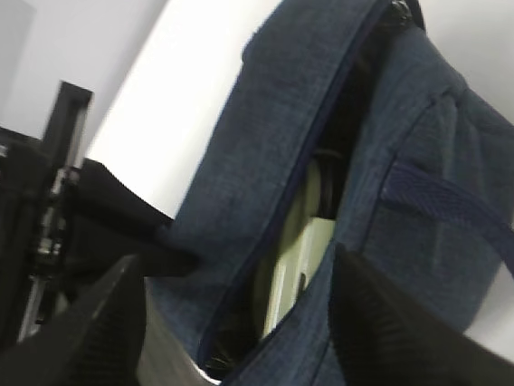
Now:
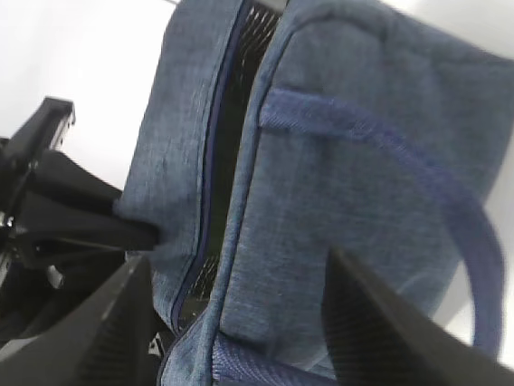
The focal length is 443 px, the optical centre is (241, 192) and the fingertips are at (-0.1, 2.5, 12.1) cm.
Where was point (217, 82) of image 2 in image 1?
[311, 128]
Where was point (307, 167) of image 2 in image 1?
[418, 246]
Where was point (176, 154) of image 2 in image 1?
[249, 194]
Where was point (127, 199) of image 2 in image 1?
[179, 230]
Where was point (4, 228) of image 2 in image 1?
[49, 257]
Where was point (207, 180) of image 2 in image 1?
[274, 224]
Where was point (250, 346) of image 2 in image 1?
out of view
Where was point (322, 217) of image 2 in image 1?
[420, 294]
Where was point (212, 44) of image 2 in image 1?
[307, 85]
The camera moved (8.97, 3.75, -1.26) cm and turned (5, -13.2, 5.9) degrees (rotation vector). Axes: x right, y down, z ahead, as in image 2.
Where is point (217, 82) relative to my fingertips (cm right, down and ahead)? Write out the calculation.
In image 1: (311, 128)
Lens distortion: small
Corrected for the turn = (311, 128) rotated by (-5, 13.2, -5.9) degrees = (415, 152)
Disparity in x = 415 - 217 = 198 px
Pixels from centre = 415 - 241 = 174 px
Depth = (focal length * move right - pixels from centre * move ahead) / disparity = (443 * 8.97 - 174 * (-1.26)) / 198 = (3973.71 - (-219.24)) / 198 = 4192.95 / 198 = 21.2 cm
Right of the camera = (x - centre x) * depth / focal length = (217 - 241) * 21.2 / 443 = -1.1 cm
Down from the camera = (y - centre y) * depth / focal length = (82 - 192) * 21.2 / 443 = -5.3 cm
From the fingertips = (right, down, depth) - fingertips = (-1.1, -5.3, 21.2) - (-0.1, 2.5, 12.1) = (-1.0, -7.8, 9.1) cm
Would closing now pinch that exact spot? no
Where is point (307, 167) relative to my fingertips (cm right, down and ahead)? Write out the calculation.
In image 1: (418, 246)
Lens distortion: small
Corrected for the turn = (418, 246) rotated by (-5, 13.2, -5.9) degrees = (562, 269)
Disparity in x = 562 - 307 = 255 px
Pixels from centre = 562 - 241 = 321 px
Depth = (focal length * move right - pixels from centre * move ahead) / disparity = (443 * 8.97 - 321 * (-1.26)) / 255 = (3973.71 - (-404.46)) / 255 = 4378.17 / 255 = 17.2 cm
Right of the camera = (x - centre x) * depth / focal length = (307 - 241) * 17.2 / 443 = 2.6 cm
Down from the camera = (y - centre y) * depth / focal length = (167 - 192) * 17.2 / 443 = -1.0 cm
From the fingertips = (right, down, depth) - fingertips = (2.6, -1.0, 17.2) - (-0.1, 2.5, 12.1) = (2.7, -3.5, 5.1) cm
Would closing now pinch that exact spot? no
